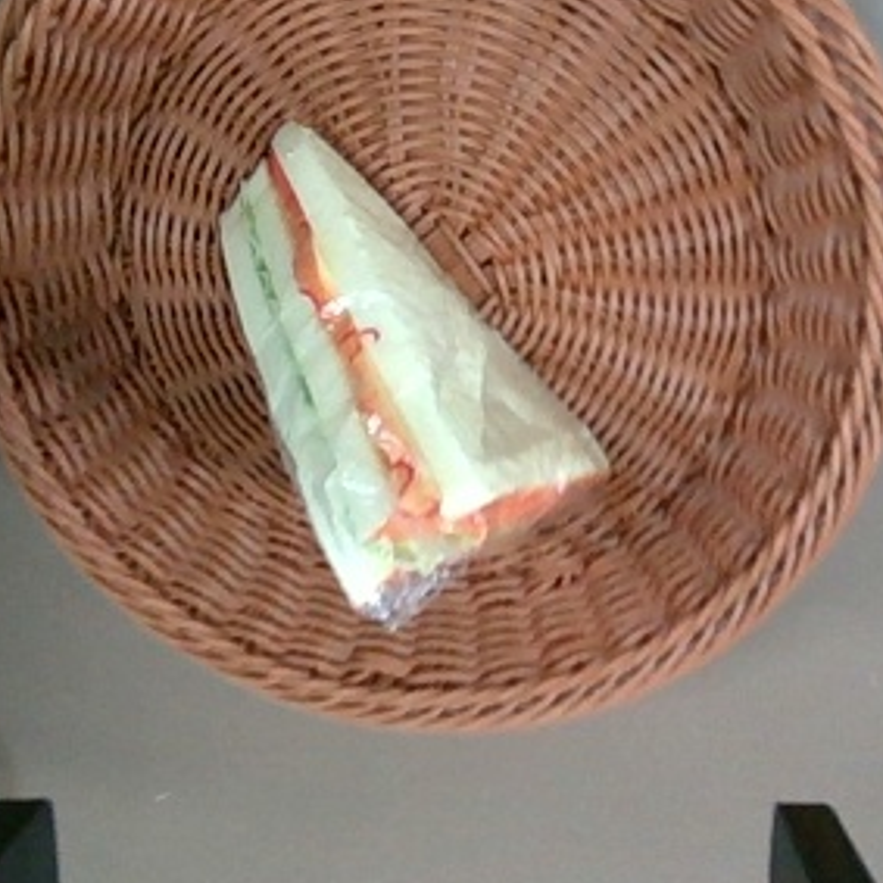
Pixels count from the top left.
Query: Judging by the image, how wide do you think the sandwich is?
Result: roughly 2.9 inches
Query: I need the actual distance from the basket seen at (x=98, y=45) to the sandwich seen at (x=391, y=385), not the on-screen one.
Result: roughly 5.8 inches
Query: Find the depth of the sandwich.
Result: roughly 12.7 inches
